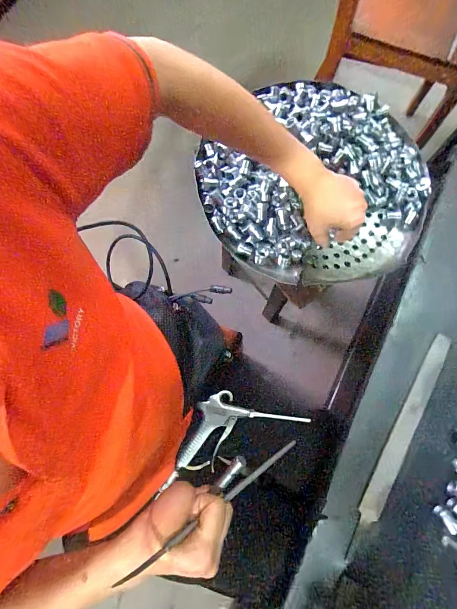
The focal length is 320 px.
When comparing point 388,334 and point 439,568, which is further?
point 388,334

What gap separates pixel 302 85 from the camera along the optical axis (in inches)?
21.67

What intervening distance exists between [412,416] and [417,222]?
0.317 m

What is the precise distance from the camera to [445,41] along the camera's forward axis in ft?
2.502

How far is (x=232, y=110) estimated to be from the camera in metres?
0.332

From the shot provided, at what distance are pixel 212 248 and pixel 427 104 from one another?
3.253 feet

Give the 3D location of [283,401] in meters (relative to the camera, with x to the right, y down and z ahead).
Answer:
(0.085, 0.152, 0.494)

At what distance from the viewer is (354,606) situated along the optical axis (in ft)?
1.148

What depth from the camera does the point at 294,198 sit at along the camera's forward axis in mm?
492

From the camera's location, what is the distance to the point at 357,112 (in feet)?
1.686

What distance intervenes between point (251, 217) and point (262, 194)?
1.53 inches

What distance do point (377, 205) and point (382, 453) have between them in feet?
1.300

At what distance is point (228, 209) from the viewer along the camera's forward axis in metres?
0.492

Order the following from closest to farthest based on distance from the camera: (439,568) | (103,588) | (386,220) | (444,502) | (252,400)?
1. (103,588)
2. (439,568)
3. (444,502)
4. (252,400)
5. (386,220)

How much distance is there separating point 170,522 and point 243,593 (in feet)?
0.655

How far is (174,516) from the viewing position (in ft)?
0.904

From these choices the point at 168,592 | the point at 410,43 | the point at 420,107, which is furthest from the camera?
the point at 420,107

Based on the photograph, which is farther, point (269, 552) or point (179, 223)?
point (179, 223)

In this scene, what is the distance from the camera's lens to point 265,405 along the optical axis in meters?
0.488

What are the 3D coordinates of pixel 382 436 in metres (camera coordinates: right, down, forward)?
(0.201, 0.173, 0.413)

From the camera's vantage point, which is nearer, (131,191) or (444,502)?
(444,502)

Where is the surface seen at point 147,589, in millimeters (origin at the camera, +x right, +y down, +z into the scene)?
(-240, 842, 930)

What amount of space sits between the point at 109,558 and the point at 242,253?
15.64 inches
